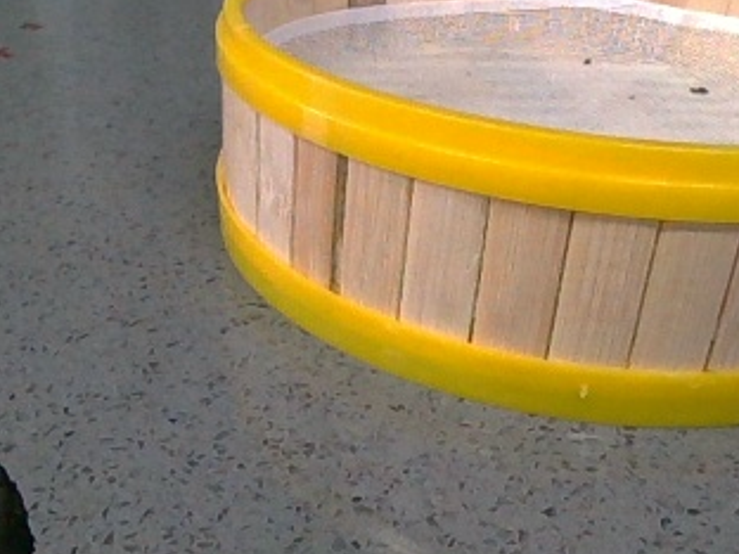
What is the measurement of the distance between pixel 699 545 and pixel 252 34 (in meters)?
0.162

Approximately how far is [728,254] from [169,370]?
131 mm

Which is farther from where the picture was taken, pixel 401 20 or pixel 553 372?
pixel 401 20

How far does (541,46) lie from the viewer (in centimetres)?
38.4

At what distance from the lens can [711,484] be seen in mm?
207

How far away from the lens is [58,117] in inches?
14.87

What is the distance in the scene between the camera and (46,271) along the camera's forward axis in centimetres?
27.0

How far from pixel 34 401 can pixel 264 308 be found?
0.224 ft

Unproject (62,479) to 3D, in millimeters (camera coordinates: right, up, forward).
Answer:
(-64, -43, 194)

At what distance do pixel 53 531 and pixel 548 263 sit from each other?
11.7 cm

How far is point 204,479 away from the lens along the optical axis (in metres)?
0.197

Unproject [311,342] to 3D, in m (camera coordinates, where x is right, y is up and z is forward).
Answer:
(-0.015, -0.017, 0.246)

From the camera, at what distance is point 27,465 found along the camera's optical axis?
0.197 metres

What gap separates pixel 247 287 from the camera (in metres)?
0.268

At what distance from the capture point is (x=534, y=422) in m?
0.223

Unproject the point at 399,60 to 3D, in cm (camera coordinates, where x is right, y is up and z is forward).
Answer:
(1.1, 8.1, 36.3)

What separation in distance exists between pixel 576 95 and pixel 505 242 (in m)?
0.154

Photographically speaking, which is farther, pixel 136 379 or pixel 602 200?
pixel 136 379

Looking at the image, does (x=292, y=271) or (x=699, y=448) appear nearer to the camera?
(x=699, y=448)

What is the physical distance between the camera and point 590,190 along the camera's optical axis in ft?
0.643

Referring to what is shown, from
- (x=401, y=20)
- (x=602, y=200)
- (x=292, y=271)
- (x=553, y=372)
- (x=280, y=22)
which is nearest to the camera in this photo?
(x=602, y=200)

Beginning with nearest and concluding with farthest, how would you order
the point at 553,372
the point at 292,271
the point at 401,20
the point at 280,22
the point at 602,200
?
the point at 602,200 → the point at 553,372 → the point at 292,271 → the point at 280,22 → the point at 401,20

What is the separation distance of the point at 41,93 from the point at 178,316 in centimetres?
19.3
